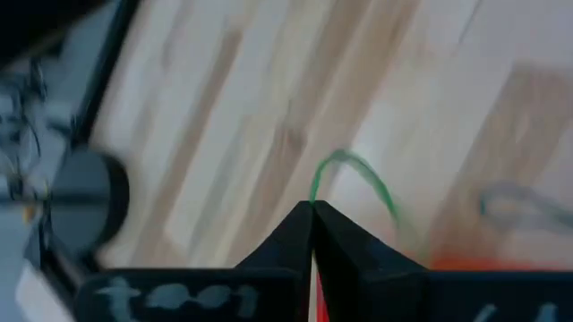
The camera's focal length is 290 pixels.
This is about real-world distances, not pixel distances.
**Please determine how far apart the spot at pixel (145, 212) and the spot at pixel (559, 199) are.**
They're about 42.3 centimeters apart.

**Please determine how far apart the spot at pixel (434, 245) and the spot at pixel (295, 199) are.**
They're about 12.7 centimeters apart.

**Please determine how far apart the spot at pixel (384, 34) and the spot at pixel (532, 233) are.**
They're about 19.8 centimeters apart.

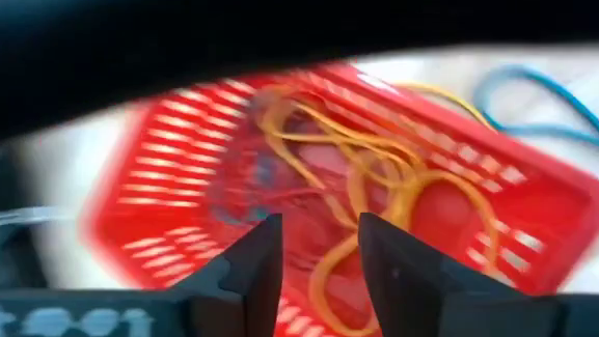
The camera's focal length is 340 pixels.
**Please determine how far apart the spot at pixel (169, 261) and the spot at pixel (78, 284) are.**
They're about 12.2 centimeters apart.

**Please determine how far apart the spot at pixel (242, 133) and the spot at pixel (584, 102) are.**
They're about 14.8 centimeters apart.

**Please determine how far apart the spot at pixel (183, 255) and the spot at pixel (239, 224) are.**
They're about 3.2 centimeters apart.

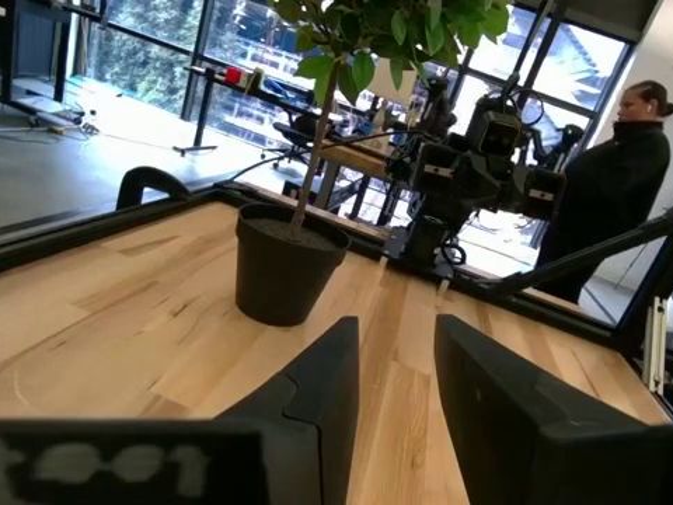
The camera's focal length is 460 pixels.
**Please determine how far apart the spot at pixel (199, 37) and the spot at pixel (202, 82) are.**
They're about 39.9 centimeters apart.

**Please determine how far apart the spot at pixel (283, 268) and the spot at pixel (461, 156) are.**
They're about 26.6 centimeters apart.

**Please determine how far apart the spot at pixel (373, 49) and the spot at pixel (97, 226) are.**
They're about 37.7 centimeters apart.

